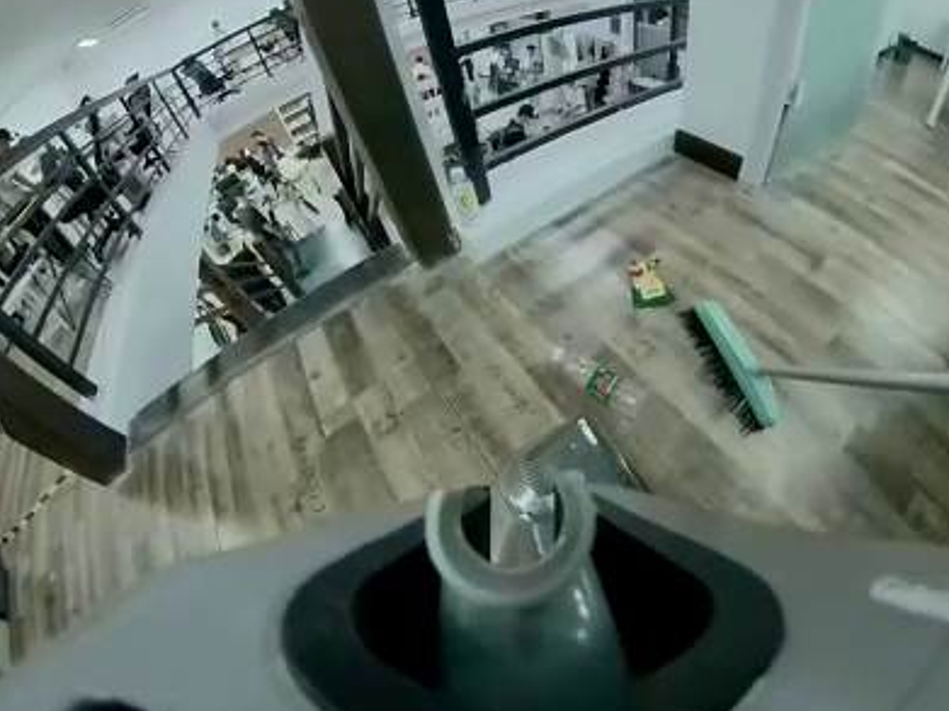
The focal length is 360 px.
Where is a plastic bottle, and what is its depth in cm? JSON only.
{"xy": [610, 389], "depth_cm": 79.7}
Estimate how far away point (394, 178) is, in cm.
92.0
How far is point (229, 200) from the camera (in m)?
5.149
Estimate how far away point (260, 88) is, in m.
4.956
